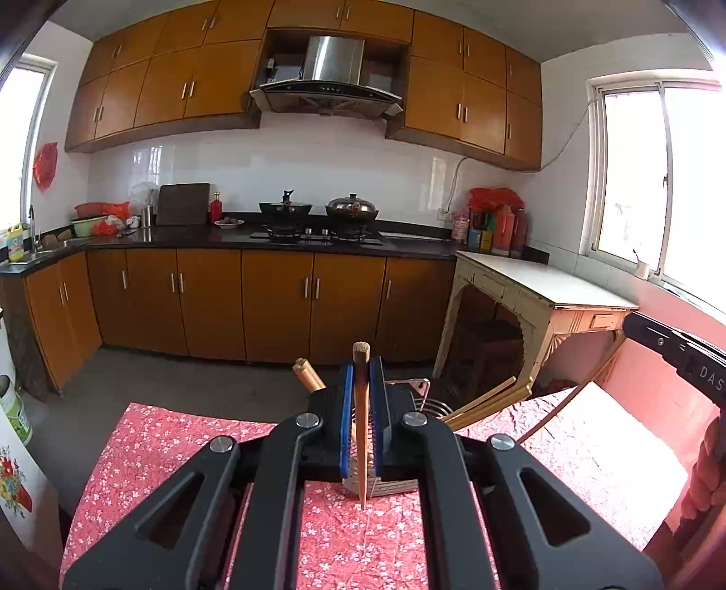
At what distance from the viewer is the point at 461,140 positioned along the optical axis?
1488mm

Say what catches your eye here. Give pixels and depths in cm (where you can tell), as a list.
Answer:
- metal holder (386, 486): 34.6 cm
- brown chopstick (361, 436)

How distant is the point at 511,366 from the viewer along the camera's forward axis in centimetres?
132.2

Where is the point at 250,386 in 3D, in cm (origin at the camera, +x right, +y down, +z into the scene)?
(-61.9, 50.7, 140.2)

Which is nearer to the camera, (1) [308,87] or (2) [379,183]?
(1) [308,87]

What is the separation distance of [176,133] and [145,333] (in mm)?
1404

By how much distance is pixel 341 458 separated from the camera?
0.07 m

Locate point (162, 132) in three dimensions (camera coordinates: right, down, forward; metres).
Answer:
(-1.391, -1.130, 1.322)

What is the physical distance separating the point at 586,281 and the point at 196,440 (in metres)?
1.88

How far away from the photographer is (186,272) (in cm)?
128.5

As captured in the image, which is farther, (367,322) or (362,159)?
(362,159)

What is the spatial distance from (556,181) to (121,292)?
294.2cm

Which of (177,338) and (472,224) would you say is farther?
(472,224)

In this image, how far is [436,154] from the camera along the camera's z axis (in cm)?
185.4

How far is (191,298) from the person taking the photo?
1.34 metres

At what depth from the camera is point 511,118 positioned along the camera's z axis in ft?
4.82

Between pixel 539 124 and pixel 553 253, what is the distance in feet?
3.32

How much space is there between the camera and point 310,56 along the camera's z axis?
1208 mm
